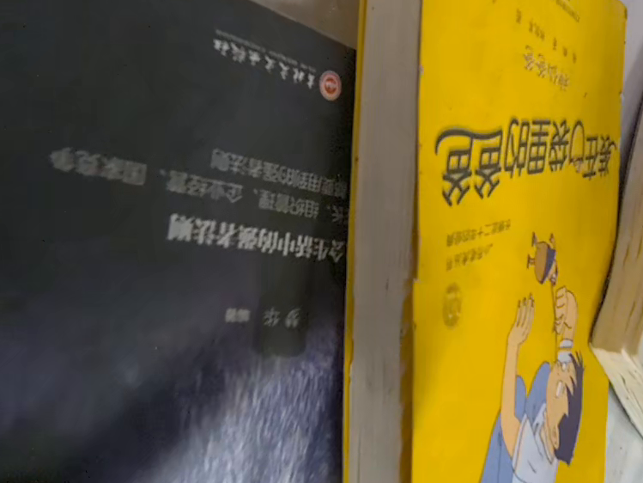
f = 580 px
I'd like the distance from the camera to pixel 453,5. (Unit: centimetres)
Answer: ~13 centimetres
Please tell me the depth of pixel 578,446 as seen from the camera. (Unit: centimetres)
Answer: ~20 centimetres
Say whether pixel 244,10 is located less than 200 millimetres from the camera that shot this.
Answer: Yes
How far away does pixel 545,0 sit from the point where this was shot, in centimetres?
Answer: ~16 centimetres
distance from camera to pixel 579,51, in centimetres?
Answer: ~18 centimetres
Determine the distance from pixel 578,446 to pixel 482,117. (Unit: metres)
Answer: ~0.13 metres
